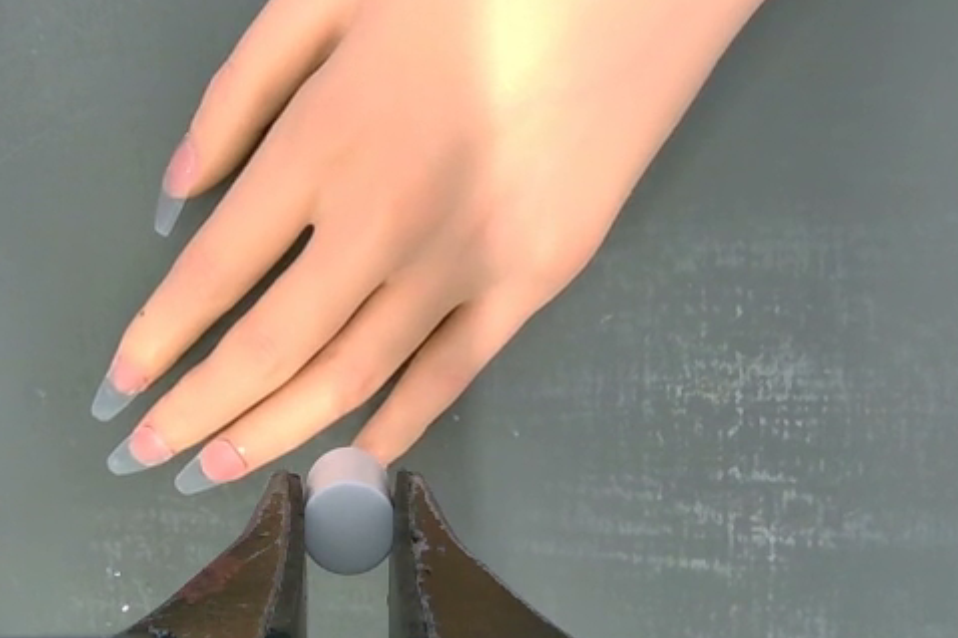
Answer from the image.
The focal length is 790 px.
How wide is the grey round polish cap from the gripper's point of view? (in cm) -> Roughly 1.4 cm
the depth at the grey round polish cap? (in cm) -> Roughly 12.7 cm
